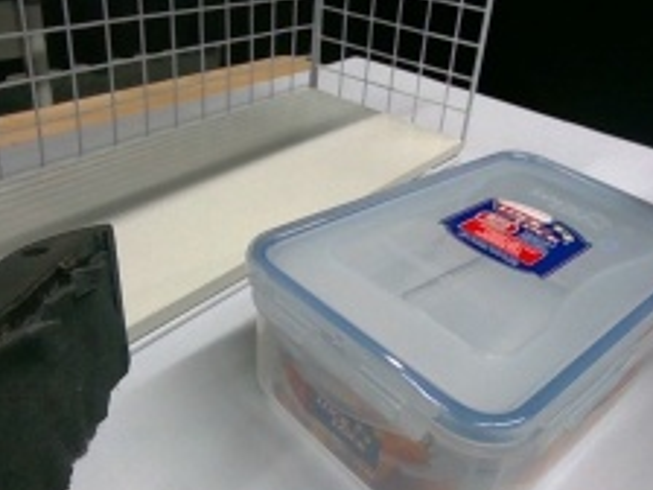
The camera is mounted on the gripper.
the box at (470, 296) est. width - 12.3 cm
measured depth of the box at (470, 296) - 22.8 cm
